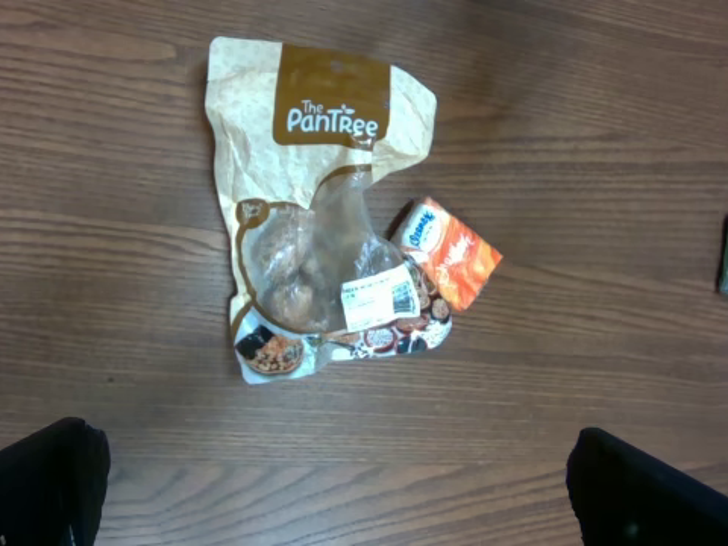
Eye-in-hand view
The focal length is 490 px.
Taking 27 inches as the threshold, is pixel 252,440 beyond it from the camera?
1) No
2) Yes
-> 1
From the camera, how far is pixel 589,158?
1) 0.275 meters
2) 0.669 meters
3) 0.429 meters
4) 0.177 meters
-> 3
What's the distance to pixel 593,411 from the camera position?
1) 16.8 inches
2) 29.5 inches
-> 1
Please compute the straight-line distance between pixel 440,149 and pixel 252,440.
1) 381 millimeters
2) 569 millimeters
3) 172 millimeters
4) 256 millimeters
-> 4
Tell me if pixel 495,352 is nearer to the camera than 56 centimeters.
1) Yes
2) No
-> 1
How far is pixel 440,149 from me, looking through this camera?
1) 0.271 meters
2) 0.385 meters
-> 2
